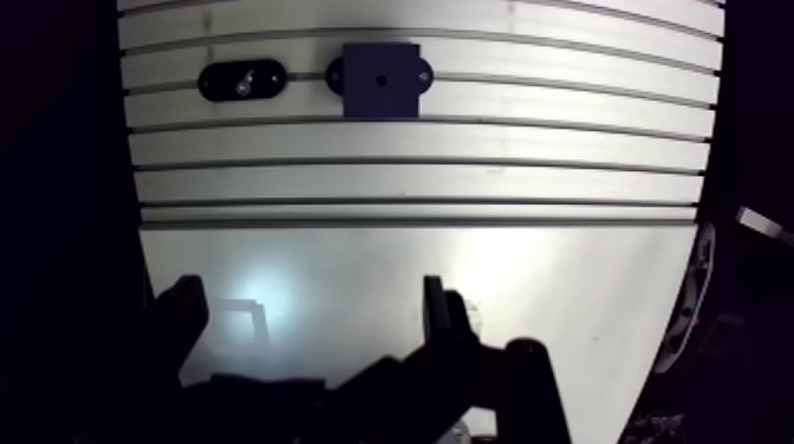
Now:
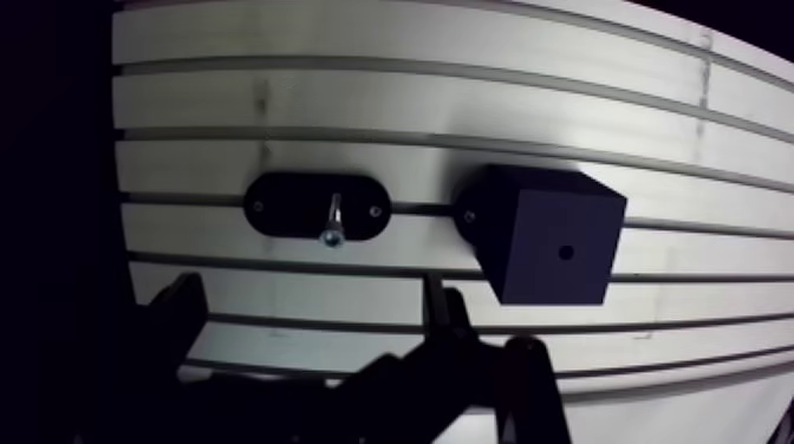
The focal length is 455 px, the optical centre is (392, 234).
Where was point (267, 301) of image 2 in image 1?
[215, 149]
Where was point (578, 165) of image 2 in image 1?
[411, 39]
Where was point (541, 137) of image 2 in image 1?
[380, 23]
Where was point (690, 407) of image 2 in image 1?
[564, 244]
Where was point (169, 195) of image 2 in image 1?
[154, 87]
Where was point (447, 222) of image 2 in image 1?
[322, 83]
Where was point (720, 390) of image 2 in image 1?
[592, 230]
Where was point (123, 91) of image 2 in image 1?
[124, 26]
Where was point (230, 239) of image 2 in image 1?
[191, 108]
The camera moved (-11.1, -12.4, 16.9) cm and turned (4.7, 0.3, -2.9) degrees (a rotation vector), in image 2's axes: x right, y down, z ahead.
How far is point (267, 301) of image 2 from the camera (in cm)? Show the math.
In image 1: (215, 149)
Lens distortion: too large to triangulate
Depth by eye ≈ 34.6 cm
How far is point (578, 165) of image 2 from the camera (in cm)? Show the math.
In image 1: (411, 39)
Lens distortion: too large to triangulate
Depth by eye ≈ 31.7 cm
